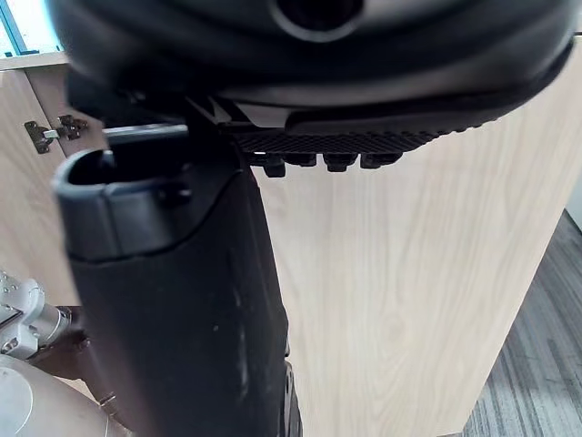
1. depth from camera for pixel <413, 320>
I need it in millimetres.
478 millimetres
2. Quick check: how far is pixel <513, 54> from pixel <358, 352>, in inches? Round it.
24 inches
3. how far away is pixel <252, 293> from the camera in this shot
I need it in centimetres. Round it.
6 centimetres
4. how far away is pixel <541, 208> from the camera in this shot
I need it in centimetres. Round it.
31 centimetres
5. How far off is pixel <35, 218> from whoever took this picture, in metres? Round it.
0.56 metres
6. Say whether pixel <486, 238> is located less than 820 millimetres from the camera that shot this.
yes
